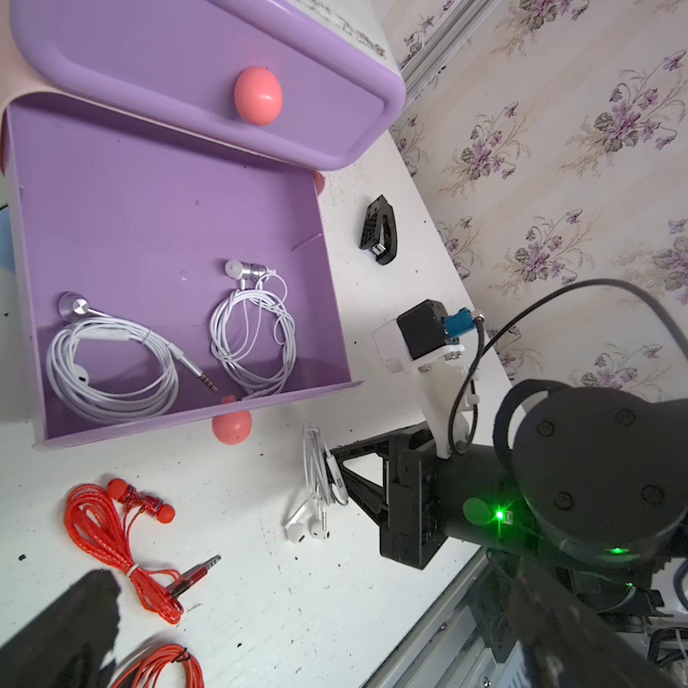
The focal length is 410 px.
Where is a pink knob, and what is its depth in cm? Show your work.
Position in the image: (256, 88)
Edge pixels: (234, 96), (282, 96)
Apparent size = 282 − 234 = 48 px
True size ≈ 2.3 cm
Distance from the camera = focal length × true size / apparent size = 410 × 2.3 / 48 = 19.6 cm
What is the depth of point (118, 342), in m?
0.236
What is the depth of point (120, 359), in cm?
23.5
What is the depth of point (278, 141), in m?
0.242
